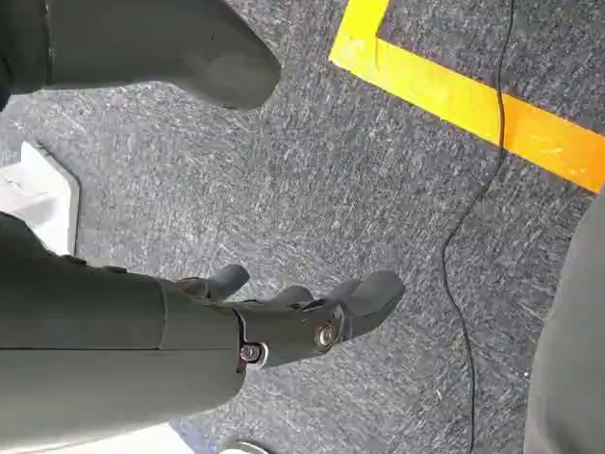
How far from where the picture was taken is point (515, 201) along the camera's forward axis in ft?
1.83

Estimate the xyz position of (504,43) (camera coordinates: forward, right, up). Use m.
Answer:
(0.516, 0.246, 0.224)

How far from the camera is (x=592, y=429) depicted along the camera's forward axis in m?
0.25

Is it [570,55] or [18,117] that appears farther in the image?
[18,117]

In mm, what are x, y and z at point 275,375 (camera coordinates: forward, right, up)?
(900, -59, -323)

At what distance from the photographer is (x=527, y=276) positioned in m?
0.57

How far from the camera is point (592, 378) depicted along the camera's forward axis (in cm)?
26.8

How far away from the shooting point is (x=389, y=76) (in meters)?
0.60

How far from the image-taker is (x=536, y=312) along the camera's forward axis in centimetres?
57.8

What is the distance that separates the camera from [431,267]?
64.3 centimetres

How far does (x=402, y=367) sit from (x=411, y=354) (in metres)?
0.03

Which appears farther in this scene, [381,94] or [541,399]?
[381,94]

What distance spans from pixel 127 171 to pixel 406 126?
2.277 feet

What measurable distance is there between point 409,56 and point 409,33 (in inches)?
1.17

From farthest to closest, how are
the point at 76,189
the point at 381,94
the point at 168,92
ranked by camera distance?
the point at 76,189, the point at 168,92, the point at 381,94

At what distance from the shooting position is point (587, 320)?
0.952 ft

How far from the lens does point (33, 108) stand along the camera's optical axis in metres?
1.14

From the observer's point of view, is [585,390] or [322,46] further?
[322,46]

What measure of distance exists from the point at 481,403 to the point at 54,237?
1.20m

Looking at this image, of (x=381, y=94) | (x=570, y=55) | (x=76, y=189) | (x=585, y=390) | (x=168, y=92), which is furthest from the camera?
(x=76, y=189)

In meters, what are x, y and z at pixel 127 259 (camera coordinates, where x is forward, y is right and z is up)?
(1.099, -0.471, -0.087)

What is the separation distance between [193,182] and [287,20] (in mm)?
381

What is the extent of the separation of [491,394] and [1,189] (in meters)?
1.30
